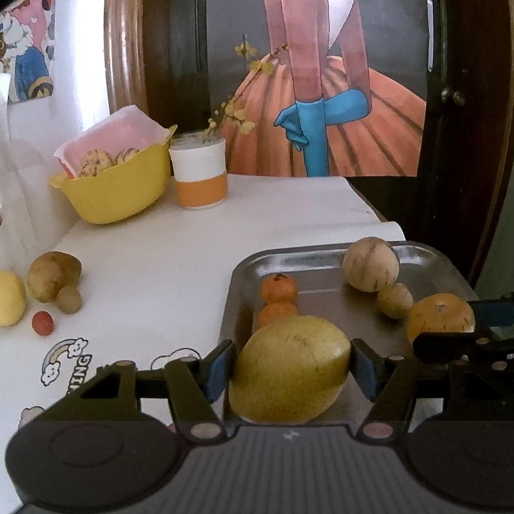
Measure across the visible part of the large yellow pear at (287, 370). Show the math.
Physical span: about 5.0 cm
Endpoints: (242, 348), (338, 395)
Apparent span = sqrt((338 - 242)^2 + (395 - 348)^2) = 107 px
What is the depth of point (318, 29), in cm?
53.2
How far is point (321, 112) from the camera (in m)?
0.667
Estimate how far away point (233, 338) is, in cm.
19.7
